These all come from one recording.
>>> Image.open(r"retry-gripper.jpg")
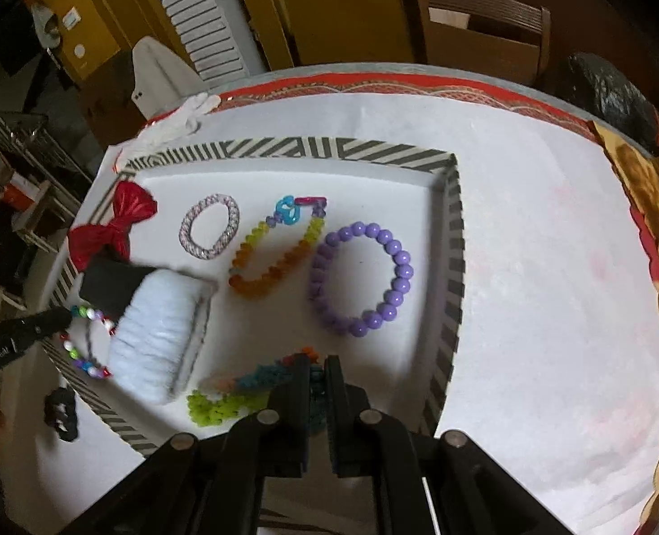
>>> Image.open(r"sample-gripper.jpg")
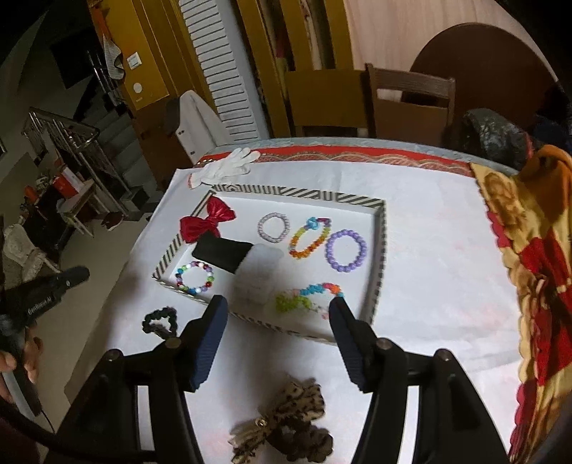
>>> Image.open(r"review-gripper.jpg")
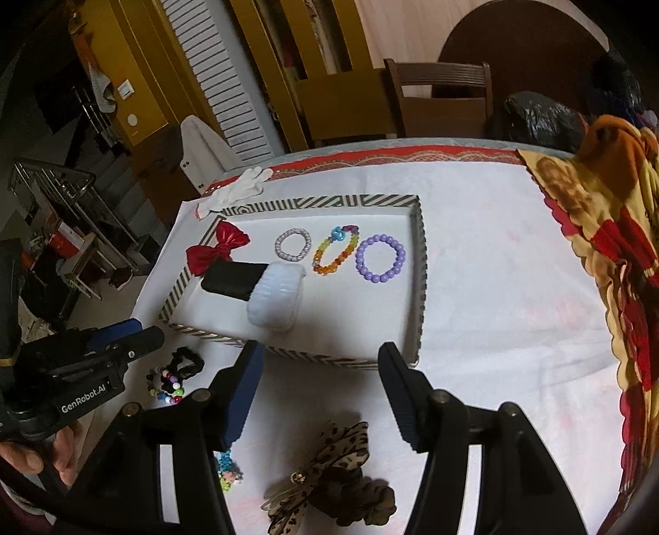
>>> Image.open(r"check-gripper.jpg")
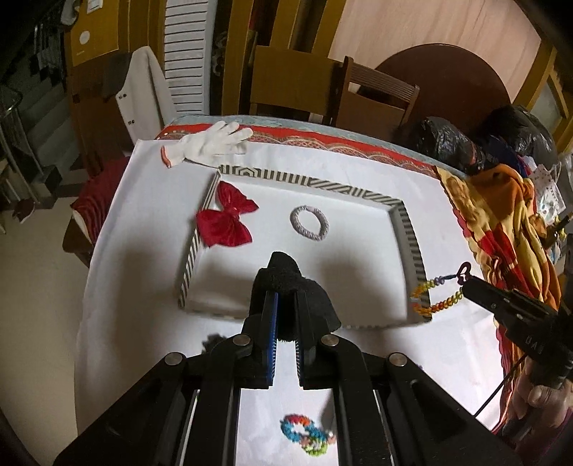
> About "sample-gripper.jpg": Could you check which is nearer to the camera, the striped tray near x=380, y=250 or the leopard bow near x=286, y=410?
leopard bow
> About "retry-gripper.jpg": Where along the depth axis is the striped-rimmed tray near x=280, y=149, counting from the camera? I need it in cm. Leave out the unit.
19.8
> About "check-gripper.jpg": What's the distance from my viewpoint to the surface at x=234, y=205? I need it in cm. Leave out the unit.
30.8
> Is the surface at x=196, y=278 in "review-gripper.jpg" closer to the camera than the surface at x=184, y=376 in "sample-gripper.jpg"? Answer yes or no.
no
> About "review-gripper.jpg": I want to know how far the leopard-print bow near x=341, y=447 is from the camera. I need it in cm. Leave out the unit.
16.1
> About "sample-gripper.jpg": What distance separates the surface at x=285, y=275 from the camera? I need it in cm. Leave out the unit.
31.2
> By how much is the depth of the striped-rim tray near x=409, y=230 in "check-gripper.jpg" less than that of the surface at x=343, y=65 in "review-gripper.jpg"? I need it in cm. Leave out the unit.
38.9
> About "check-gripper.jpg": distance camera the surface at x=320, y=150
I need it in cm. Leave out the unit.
45.7
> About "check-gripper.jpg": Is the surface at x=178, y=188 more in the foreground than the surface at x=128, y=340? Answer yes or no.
no
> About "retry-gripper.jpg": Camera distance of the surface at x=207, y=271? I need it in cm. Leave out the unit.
18.5
